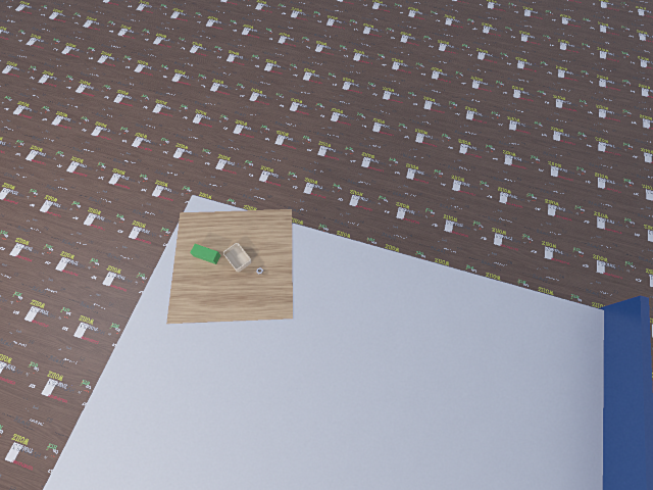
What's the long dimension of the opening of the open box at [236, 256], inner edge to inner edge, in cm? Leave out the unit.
6.5
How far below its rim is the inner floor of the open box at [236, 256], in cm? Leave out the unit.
1.9
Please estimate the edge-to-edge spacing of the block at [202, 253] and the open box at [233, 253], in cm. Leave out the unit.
1.1
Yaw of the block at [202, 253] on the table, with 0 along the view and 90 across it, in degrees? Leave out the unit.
72
